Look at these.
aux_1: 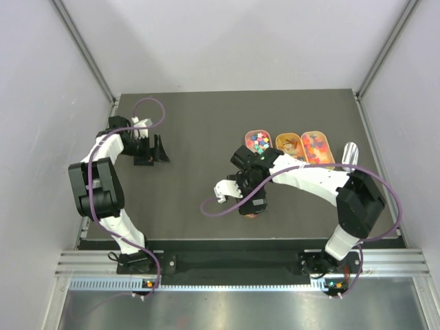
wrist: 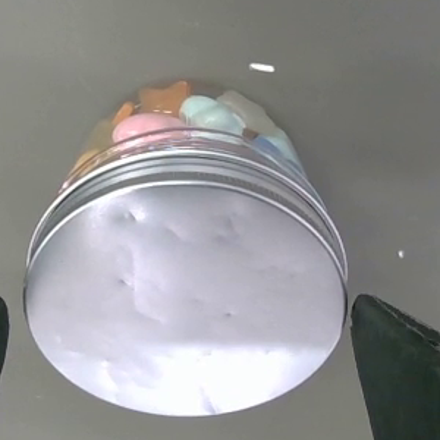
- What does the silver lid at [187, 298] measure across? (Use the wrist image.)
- Width-wise, the silver lid at [187, 298] comes in at 3.1 in.
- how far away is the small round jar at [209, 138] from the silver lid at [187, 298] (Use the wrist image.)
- As the crow flies, the silver lid at [187, 298] to the small round jar at [209, 138] is 1.6 in.
